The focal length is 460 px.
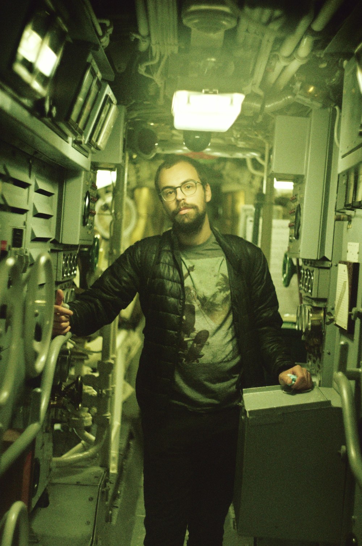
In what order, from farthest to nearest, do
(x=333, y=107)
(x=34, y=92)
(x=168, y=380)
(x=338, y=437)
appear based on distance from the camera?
(x=333, y=107) > (x=168, y=380) > (x=338, y=437) > (x=34, y=92)

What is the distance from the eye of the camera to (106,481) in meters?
3.34

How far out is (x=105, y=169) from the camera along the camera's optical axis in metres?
3.49

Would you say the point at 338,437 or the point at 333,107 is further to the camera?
the point at 333,107

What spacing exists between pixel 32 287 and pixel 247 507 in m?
1.38

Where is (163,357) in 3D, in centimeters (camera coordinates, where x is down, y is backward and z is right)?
(47, -250, -10)

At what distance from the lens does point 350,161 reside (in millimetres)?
2215

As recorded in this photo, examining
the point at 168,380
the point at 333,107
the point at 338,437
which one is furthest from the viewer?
the point at 333,107

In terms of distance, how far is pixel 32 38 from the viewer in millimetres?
1535

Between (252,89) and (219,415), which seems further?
(252,89)

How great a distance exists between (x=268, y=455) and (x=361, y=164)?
1.39 m

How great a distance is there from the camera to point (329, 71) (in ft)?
8.80

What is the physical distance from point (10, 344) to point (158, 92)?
2375mm

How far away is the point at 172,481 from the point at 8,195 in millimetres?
1713

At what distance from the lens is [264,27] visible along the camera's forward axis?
84.6 inches

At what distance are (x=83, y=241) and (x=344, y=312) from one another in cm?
165

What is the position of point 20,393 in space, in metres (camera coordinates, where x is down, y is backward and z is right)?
(0.57, -2.13, -0.75)

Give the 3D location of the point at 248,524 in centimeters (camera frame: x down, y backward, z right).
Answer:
(115, -207, 31)

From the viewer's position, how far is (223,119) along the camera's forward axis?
2.90 meters

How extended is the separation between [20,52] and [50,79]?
1.00ft

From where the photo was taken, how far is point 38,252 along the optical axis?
7.59 ft

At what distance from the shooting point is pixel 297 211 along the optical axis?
3.17m
